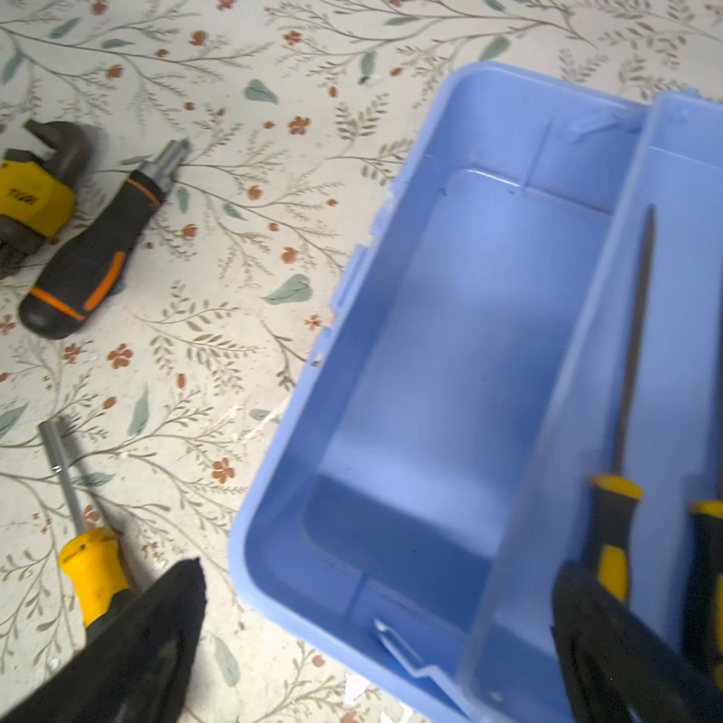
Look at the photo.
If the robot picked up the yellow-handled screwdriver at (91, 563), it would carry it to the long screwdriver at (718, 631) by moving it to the right in the frame.
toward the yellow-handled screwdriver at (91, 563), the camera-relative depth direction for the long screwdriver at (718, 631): farther
